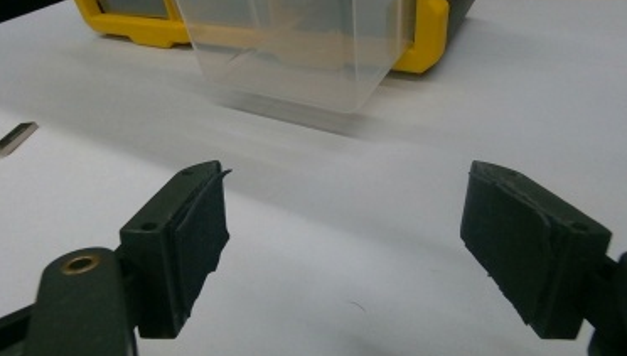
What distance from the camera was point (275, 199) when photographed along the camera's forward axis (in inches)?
7.51

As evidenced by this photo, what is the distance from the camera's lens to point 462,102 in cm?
24.2

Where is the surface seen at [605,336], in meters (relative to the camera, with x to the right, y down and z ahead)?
(0.053, 0.029, 0.066)

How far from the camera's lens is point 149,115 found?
0.888ft

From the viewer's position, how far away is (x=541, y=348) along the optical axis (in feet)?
0.408

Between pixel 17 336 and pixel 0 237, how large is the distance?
0.565 ft

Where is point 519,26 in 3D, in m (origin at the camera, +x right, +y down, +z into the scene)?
(0.185, -0.136, 0.325)

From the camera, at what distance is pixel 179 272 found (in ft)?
0.236

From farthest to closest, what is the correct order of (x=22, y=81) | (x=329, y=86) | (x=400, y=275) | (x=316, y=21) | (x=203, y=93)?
(x=22, y=81), (x=203, y=93), (x=329, y=86), (x=316, y=21), (x=400, y=275)

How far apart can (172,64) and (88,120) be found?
0.097m

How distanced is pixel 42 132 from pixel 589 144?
0.358 metres

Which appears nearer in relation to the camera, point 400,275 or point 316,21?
point 400,275

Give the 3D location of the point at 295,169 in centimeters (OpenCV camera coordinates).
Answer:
(-1.0, -0.5, 20.8)

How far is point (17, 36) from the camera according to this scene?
455mm

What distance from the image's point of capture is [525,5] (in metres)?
0.358

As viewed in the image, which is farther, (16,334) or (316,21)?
(316,21)

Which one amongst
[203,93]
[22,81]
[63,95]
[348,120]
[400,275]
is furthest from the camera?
[22,81]

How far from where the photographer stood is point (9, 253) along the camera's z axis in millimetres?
181

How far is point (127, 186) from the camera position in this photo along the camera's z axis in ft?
0.694

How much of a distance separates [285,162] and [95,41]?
0.338m

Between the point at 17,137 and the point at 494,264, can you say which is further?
the point at 17,137

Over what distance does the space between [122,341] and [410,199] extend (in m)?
0.152

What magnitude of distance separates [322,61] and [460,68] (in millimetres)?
140
